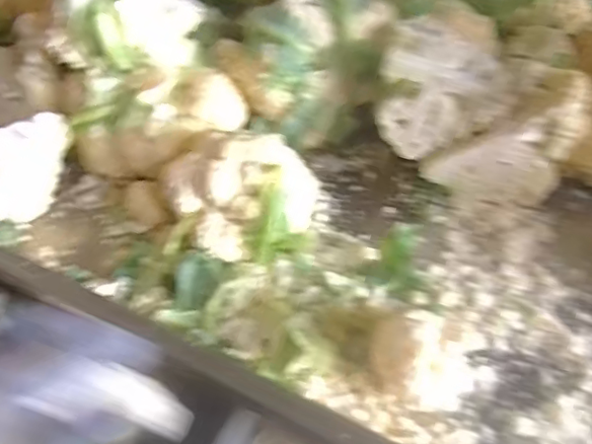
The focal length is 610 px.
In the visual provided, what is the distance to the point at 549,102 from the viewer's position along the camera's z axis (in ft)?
1.82

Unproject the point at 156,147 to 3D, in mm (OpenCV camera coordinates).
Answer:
(-135, -72, 593)

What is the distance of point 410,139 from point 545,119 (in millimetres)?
131

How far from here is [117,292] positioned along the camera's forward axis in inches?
21.02

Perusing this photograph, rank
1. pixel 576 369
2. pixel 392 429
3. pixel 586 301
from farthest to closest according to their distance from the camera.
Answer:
pixel 586 301 → pixel 576 369 → pixel 392 429

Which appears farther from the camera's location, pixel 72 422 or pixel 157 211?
pixel 157 211

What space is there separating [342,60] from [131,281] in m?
0.31

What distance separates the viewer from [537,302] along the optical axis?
0.56m

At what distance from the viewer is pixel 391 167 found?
0.70m

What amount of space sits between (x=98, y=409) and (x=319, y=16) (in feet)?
1.48

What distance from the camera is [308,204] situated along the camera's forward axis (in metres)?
0.58

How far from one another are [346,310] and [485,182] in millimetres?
220

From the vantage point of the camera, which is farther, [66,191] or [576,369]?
[66,191]

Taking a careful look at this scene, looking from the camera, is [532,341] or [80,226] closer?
[532,341]

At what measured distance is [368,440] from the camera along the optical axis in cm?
40.5

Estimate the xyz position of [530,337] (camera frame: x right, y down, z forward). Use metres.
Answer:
(0.205, 0.101, 0.529)

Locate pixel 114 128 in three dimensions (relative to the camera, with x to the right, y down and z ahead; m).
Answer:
(-0.182, -0.094, 0.613)

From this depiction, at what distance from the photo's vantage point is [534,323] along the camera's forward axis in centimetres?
53.7

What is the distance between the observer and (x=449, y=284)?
0.56 meters

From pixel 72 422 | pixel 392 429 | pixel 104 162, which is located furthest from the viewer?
pixel 104 162

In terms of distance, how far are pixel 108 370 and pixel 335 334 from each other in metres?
0.28

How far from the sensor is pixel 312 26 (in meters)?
0.61

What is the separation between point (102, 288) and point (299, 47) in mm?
301
